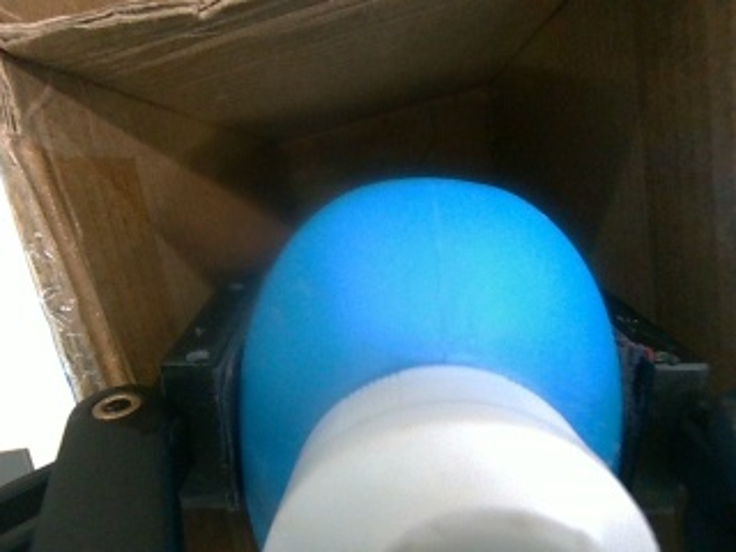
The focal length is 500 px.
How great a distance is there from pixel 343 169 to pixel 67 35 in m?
0.157

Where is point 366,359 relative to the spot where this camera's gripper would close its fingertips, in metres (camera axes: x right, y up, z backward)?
(-0.008, -0.004, 0.044)

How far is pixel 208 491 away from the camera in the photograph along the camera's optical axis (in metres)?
0.075

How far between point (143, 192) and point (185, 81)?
2.2 cm

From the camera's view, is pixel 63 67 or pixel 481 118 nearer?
pixel 63 67

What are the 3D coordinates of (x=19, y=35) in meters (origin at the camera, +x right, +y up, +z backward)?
(-0.043, 0.030, -0.060)

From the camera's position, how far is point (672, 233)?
88 mm

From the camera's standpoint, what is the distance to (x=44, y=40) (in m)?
0.061

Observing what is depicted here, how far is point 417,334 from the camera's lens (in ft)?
0.229

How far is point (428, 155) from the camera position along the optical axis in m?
0.212

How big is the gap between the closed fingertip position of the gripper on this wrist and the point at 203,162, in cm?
6.3

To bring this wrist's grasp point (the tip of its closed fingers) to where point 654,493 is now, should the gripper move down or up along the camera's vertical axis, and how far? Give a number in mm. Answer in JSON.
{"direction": "down", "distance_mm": 26}

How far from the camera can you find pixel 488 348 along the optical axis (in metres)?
0.070

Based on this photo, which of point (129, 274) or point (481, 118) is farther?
point (481, 118)

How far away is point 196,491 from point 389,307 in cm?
4.1

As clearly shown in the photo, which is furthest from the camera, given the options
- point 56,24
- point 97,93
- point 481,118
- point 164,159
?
point 481,118

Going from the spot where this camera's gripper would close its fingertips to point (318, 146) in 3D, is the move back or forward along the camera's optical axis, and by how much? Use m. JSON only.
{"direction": "forward", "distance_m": 0.100}

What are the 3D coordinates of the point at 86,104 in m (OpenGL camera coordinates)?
(-0.045, 0.027, -0.078)

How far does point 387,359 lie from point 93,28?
0.186ft

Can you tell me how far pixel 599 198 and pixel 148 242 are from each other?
0.098 meters

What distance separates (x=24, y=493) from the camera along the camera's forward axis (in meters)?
0.065

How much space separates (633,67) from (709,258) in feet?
0.119

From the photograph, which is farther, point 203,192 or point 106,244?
point 203,192

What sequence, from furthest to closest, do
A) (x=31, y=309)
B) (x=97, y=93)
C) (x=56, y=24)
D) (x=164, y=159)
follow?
(x=31, y=309), (x=164, y=159), (x=97, y=93), (x=56, y=24)

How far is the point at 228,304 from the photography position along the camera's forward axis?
0.089 m

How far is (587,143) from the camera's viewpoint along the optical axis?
4.56 inches

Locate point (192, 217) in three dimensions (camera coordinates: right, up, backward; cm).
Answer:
(-4.1, 1.4, -11.5)
